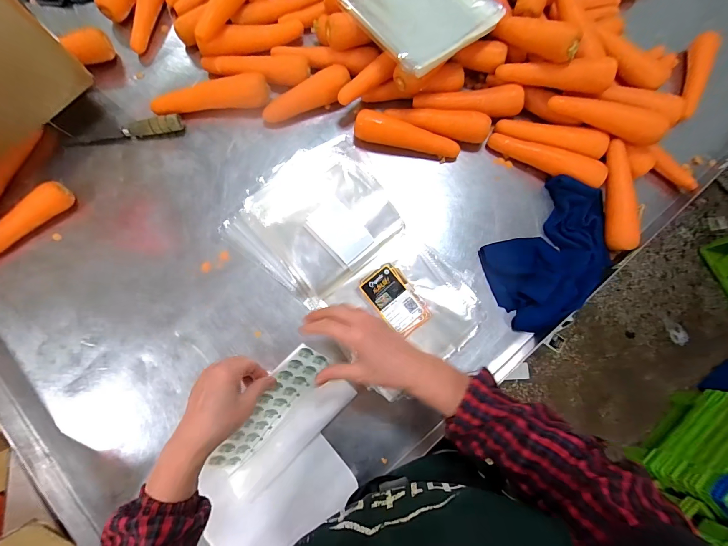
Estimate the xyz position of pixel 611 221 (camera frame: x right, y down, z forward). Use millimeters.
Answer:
(426, -88, 571)

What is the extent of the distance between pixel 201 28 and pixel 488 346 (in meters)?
0.706

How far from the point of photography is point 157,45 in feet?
2.018

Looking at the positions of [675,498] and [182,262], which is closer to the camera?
[182,262]

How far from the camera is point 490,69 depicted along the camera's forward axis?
0.595 m

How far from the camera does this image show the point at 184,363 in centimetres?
52.6

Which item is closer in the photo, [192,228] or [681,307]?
[192,228]

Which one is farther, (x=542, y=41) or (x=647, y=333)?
(x=647, y=333)

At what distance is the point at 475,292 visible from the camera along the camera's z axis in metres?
0.555

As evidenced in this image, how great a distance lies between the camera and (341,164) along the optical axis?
1.860 ft

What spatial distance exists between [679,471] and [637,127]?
1.338 m

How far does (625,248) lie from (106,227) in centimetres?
87.2

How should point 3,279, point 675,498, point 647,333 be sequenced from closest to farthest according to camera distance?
point 3,279
point 675,498
point 647,333

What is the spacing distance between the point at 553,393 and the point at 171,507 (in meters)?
1.564

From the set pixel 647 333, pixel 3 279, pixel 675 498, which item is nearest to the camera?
pixel 3 279

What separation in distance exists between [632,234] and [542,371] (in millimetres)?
1104

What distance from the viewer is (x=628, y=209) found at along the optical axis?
0.552 m

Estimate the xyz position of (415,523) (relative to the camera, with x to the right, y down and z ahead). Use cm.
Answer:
(4.4, 21.3, 28.2)

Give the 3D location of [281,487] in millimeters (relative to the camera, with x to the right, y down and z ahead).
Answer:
(-122, 316, 489)

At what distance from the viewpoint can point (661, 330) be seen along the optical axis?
182.2cm

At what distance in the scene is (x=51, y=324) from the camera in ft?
1.698

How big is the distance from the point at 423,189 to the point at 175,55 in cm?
52.5

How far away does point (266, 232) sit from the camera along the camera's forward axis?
0.541m
